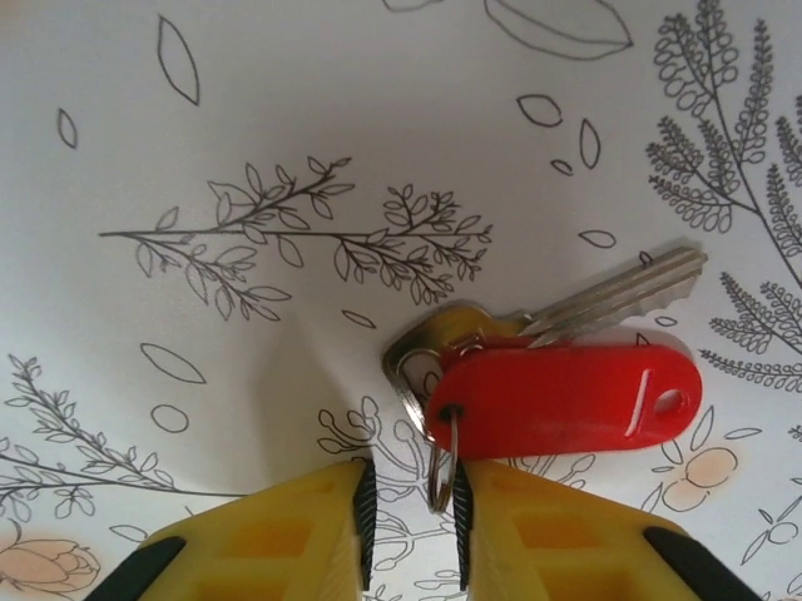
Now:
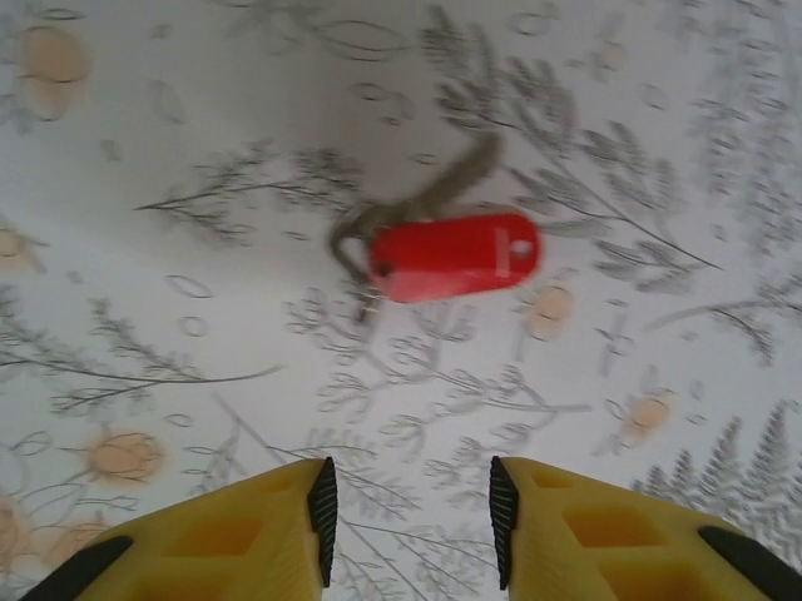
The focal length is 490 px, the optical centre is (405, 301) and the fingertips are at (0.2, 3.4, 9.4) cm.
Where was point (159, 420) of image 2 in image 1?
[103, 529]
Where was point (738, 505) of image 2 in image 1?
out of view
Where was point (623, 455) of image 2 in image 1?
out of view
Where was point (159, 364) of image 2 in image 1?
[109, 460]
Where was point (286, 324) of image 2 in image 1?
[319, 439]
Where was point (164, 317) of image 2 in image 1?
[124, 400]
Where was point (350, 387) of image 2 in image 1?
[385, 528]
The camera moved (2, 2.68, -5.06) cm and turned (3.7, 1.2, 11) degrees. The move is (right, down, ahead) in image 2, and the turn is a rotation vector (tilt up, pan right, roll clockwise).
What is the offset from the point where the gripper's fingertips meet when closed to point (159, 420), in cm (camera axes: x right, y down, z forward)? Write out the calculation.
In image 1: (103, 529)
Lens distortion: small
With the camera's turn undone = (103, 529) rotated by (-3.7, -1.2, -11) degrees = (132, 630)
Shift in y = 630 − 420 = 210 px
Pixels from centre = 630 − 301 = 329 px
Depth = (focal length × move down − pixels from centre × move ahead) ÷ shift = (490 × 2.68 − 329 × (-5.06)) ÷ 210 = (1313.2 − (-1664.74)) ÷ 210 = 2977.94 ÷ 210 = 14.2 cm
Right of the camera = (x − centre x) × depth ÷ focal length = (159 − 405) × 14.2 ÷ 490 = -7.1 cm
Down from the camera = (y − centre y) × depth ÷ focal length = (420 − 301) × 14.2 ÷ 490 = 3.4 cm
From the fingertips = (right, down, depth) − fingertips = (-7.1, 3.4, 14.2) − (0.2, 3.4, 9.4) = (-7.3, 0.0, 4.8) cm
Would closing now pinch that exact spot? no
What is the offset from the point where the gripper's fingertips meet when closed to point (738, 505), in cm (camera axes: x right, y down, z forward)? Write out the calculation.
In image 1: out of view, so can't triangulate
Estimated depth ≈ 18.8 cm
Right of the camera ≈ 13.0 cm
Down from the camera ≈ 7.9 cm
From the fingertips = (right, down, depth) − fingertips = (13.0, 7.9, 18.8) − (0.2, 3.4, 9.4) = (12.8, 4.5, 9.4) cm
Would closing now pinch that exact spot? no
